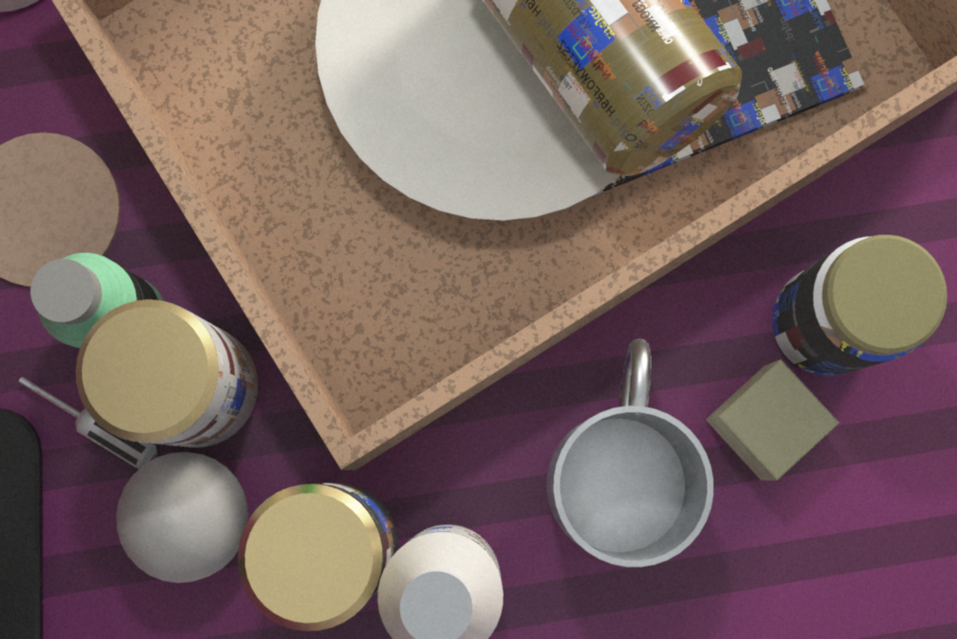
Determine whether pixel [246, 100] or the jar seen at [860, 306] is closer to the camera. Answer in a sentence.
The nearer to the camera, of pixel [246, 100] and the jar seen at [860, 306], is the jar seen at [860, 306].

In this picture, how far from the camera is the ball seen at [182, 517]? Answer in a sentence.
The picture puts the ball seen at [182, 517] at a depth of 68.9 centimeters.

Estimate the real-world distance between the can seen at [165, 376] and pixel [528, 211]. Answer in a sentence.
Taking depth into account, the can seen at [165, 376] and pixel [528, 211] are 21.3 centimeters apart.

Give me the range from the camera to the cube seen at [772, 421]. Answer in a sentence.
The cube seen at [772, 421] is at a depth of 71.5 centimeters.

What's the range from the camera to the can seen at [165, 376]? Answer in a sentence.
In camera coordinates, the can seen at [165, 376] has a depth of 64.0 centimeters.

I wonder if pixel [398, 521] is further away from the camera than pixel [253, 572]. True or false?
true

